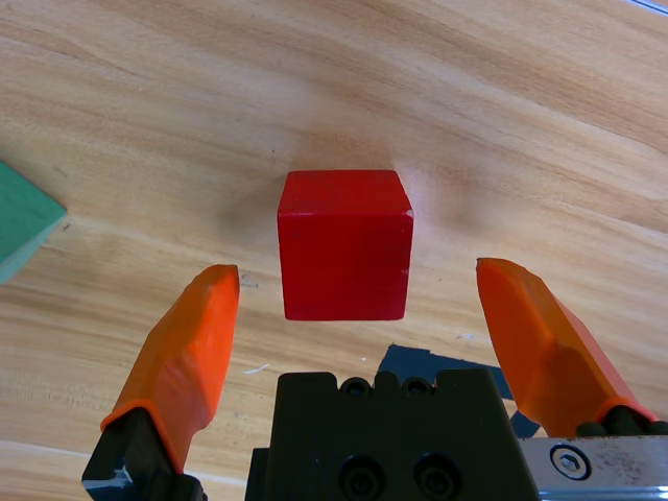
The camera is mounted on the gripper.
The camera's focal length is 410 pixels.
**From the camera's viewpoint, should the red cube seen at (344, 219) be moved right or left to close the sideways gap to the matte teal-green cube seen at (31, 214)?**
left

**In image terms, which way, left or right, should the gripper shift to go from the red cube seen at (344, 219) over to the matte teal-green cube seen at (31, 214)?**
left

